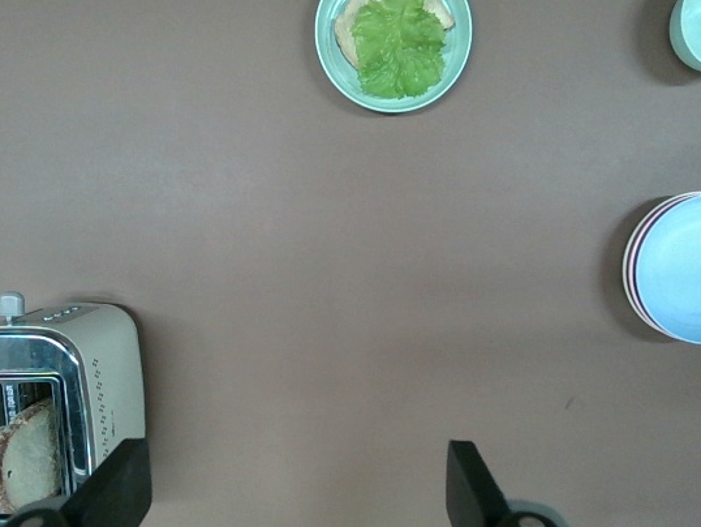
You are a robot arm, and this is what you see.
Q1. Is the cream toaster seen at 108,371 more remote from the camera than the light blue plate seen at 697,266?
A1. Nope

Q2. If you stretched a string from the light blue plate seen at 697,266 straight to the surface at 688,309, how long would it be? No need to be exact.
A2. About 6 cm

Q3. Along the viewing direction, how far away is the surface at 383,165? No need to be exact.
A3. About 68 cm

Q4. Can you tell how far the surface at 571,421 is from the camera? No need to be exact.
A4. About 73 cm

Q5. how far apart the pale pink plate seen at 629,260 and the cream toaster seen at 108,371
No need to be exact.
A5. About 67 cm

